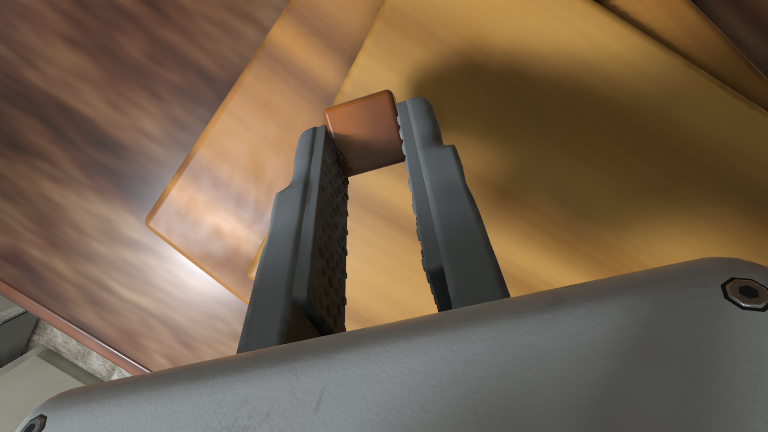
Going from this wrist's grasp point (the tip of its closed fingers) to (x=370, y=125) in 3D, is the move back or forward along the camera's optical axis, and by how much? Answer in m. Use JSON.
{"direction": "back", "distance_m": 0.021}

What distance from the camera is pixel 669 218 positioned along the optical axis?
176 mm

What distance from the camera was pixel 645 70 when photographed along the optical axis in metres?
0.161

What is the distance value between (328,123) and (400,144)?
0.97 inches

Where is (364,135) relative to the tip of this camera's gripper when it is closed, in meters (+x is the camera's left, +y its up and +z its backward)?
(0.001, -0.010, 0.020)

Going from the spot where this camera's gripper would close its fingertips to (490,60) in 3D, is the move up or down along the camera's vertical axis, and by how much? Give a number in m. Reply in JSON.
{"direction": "up", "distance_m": 0.033}

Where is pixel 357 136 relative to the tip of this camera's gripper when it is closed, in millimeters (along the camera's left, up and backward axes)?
(3, -10, 19)

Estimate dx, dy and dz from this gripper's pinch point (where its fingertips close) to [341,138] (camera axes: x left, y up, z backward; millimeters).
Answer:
(9, -11, 19)

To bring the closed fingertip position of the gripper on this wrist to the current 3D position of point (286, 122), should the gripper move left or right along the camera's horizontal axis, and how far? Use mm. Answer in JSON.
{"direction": "left", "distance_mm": 46}

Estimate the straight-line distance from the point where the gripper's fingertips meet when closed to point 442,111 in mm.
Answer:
47

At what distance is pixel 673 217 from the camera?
0.576ft

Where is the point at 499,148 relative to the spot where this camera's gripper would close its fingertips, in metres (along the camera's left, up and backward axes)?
(-0.060, -0.005, -0.033)

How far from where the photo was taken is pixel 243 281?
8.66 inches

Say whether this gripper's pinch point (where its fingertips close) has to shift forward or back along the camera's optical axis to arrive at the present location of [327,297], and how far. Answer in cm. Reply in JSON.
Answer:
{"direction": "back", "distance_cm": 5.6}

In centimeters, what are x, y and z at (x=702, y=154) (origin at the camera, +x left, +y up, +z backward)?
(-14.4, 2.8, -16.8)

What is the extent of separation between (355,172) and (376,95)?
0.026 meters

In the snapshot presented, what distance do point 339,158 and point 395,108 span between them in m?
0.025

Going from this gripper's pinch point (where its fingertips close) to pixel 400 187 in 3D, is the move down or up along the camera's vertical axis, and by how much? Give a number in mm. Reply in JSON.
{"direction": "down", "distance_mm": 22}

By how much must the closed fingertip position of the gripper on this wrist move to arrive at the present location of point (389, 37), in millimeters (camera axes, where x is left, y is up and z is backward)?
(-8, 44, -25)

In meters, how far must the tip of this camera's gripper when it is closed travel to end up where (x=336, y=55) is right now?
0.063
